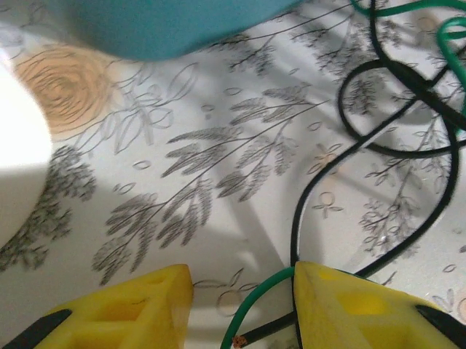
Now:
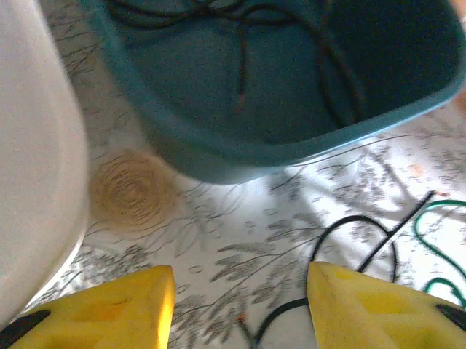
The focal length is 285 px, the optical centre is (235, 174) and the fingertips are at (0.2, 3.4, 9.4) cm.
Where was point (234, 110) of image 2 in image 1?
out of view
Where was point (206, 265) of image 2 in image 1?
[154, 159]
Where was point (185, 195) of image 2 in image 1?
[122, 86]
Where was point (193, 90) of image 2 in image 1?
out of view
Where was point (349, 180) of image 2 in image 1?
[337, 45]
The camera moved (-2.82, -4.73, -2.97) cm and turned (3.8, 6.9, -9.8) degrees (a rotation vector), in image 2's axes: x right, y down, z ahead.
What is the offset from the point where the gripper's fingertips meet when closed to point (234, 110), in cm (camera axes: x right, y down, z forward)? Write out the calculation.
In image 1: out of view, so can't triangulate
Depth by eye ~ 16.0 cm
Right of the camera = (x - centre x) * depth / focal length = (234 - 235) * 16.0 / 285 = -0.1 cm
Down from the camera = (y - centre y) * depth / focal length = (110 - 174) * 16.0 / 285 = -3.6 cm
Offset = (right, down, depth) - fingertips = (-0.1, -3.6, 16.0) - (0.2, 3.4, 9.4) = (-0.3, -7.0, 6.6) cm
Between the fingers? no
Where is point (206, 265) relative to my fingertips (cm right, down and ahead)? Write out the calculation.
In image 1: (154, 159)
Lens distortion: small
With the camera's turn undone = (154, 159) rotated by (-3.8, -6.9, 9.8) degrees = (118, 161)
Shift in y = 161 - 265 = -104 px
Pixels from centre = 161 - 174 = -13 px
Depth = (focal length * move down - pixels from centre * move ahead) / shift = (285 * (-4.73) - (-13) * (-2.97)) / (-104) = (-1348.05 - 38.61) / (-104) = -1386.66 / (-104) = 13.3 cm
Right of the camera = (x - centre x) * depth / focal length = (206 - 235) * 13.3 / 285 = -1.4 cm
Down from the camera = (y - centre y) * depth / focal length = (265 - 174) * 13.3 / 285 = 4.2 cm
Offset = (right, down, depth) - fingertips = (-1.4, 4.2, 13.3) - (0.2, 3.4, 9.4) = (-1.6, 0.8, 3.9) cm
Between the fingers? no
